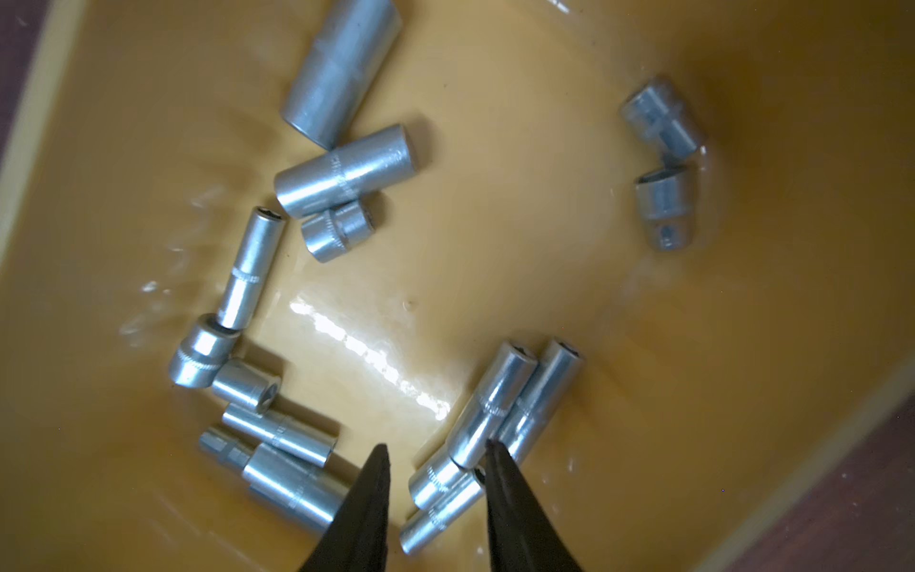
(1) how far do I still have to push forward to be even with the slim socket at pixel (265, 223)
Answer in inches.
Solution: 1.9 in
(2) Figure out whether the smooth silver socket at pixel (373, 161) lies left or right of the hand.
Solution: Left
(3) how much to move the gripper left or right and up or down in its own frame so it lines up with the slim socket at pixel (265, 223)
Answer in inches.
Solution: Left 2.6 in; up 2.1 in
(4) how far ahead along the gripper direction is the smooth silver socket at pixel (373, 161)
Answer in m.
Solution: 0.047 m
